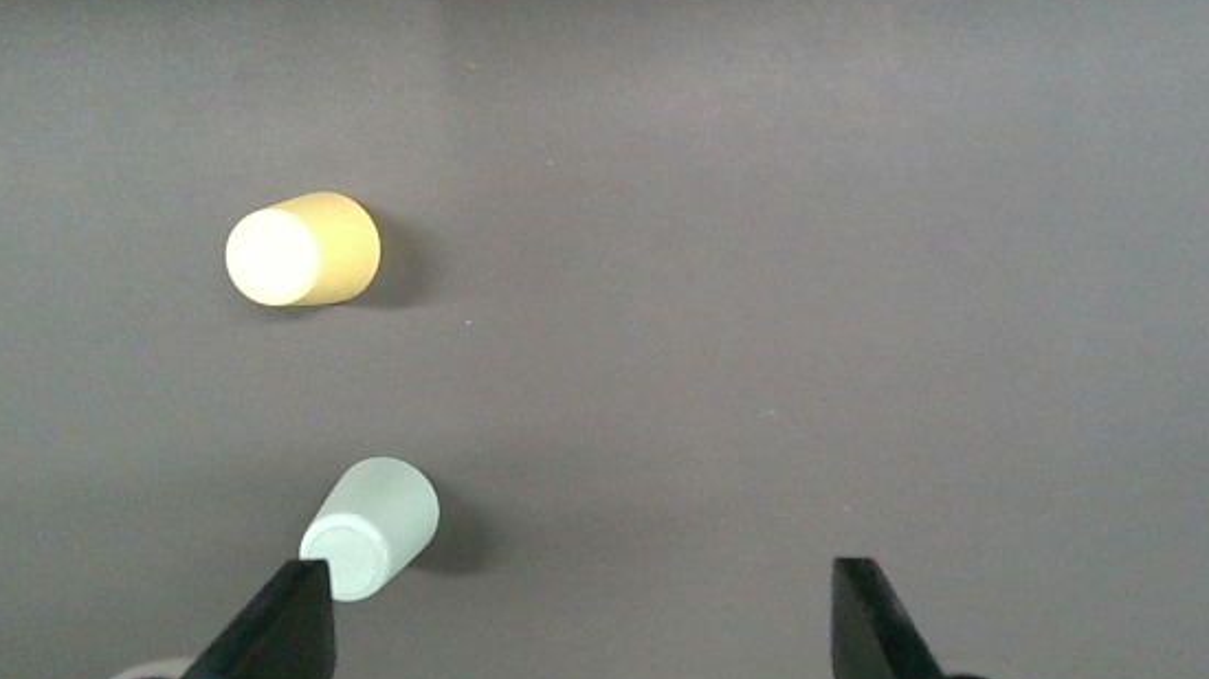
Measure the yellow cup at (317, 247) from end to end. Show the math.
True span ≈ 10.4 cm
Opposite edges: (226, 253), (382, 244)
Span in pixels = sqrt((382 - 226)^2 + (253 - 244)^2) = 156 px
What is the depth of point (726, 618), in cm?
60.4
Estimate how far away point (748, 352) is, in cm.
58.1
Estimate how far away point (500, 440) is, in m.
0.592
